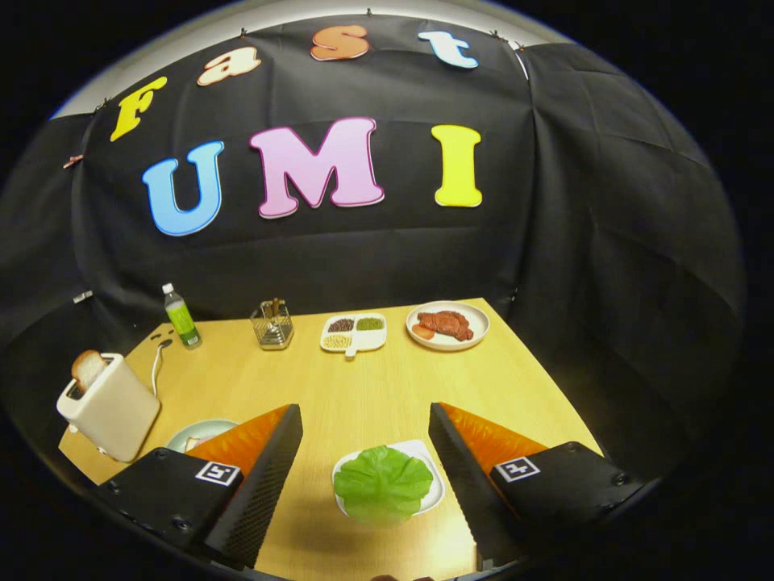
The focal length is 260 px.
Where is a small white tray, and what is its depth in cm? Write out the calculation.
Position in the image: (366, 340)
Endpoints: (319, 338), (386, 333)
Size in pixels = √((386 − 319)² + (338 − 333)²) = 67 px
Physical size ≈ 16.3 cm
Depth = focal length × physical size ÷ size in pixels = 260 × 16.3 ÷ 67 = 63.3 cm
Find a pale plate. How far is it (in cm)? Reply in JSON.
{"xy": [445, 344], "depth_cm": 52.6}
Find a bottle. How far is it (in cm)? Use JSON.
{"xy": [176, 309], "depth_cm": 58.6}
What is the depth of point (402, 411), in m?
0.400
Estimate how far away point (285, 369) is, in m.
0.544
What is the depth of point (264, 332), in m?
0.610
